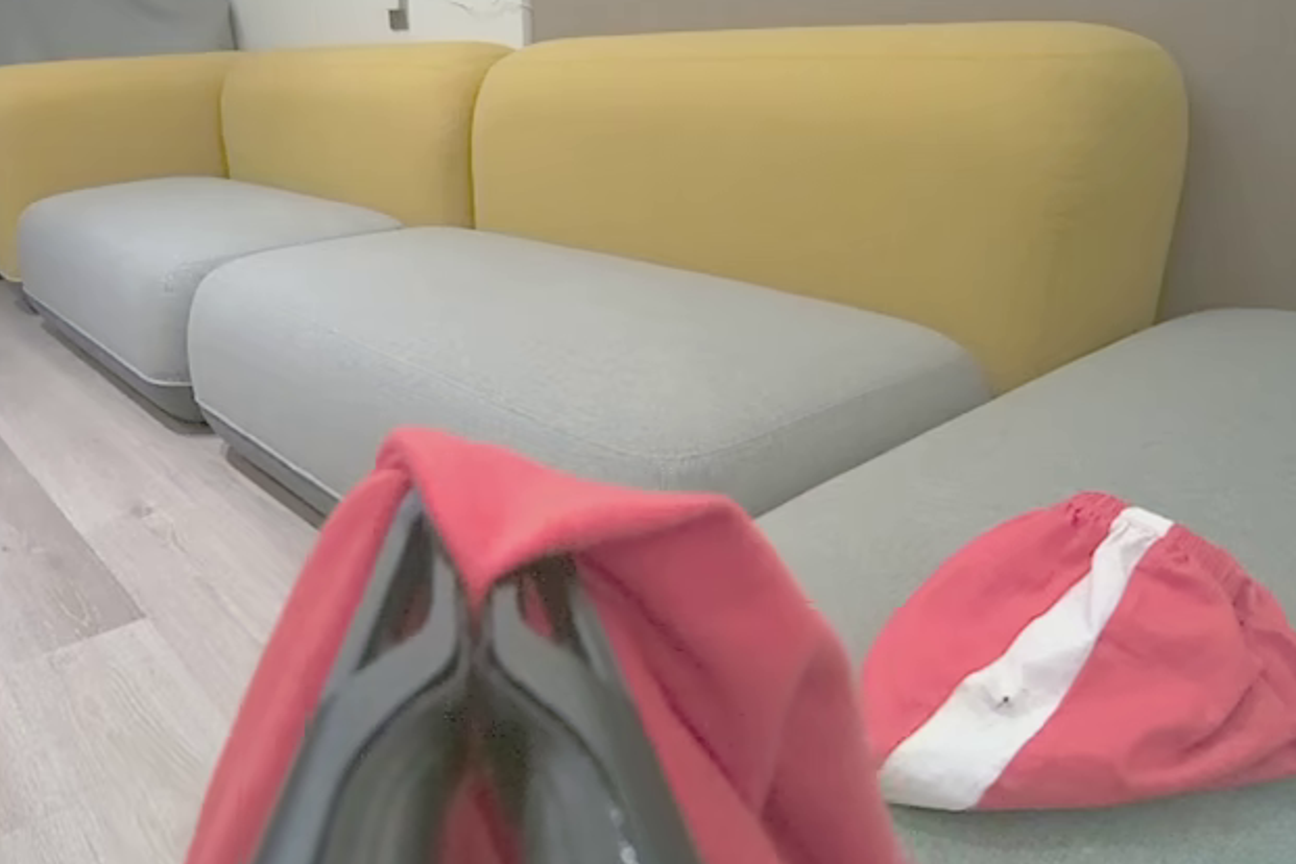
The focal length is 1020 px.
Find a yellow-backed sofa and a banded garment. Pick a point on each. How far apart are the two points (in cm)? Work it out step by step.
Yellow-backed sofa: pixel (821, 172), depth ≈ 136.3 cm
Banded garment: pixel (1086, 693), depth ≈ 45.9 cm
Offset across the image ≈ 45.4 cm
Depth offset = 136.3 − 45.9 = 90.4 cm
Total distance = √(offset across the image² + depth offset²) = √(45.4² + 90.4²) = 101.2 cm
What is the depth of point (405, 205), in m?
2.17
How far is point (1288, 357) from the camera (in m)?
1.01
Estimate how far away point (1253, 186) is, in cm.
119.6
